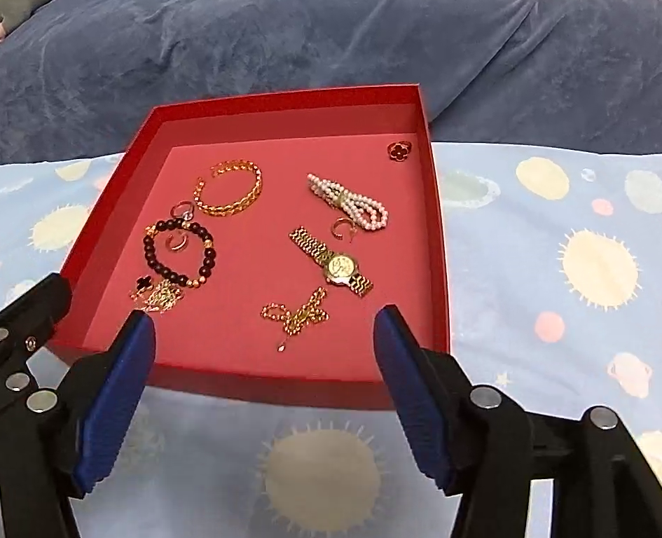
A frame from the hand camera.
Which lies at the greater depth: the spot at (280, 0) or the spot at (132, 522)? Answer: spot at (280, 0)
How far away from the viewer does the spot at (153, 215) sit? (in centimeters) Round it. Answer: 34
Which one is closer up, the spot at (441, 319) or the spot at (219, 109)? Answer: spot at (441, 319)
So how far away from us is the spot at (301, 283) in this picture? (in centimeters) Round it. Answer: 29
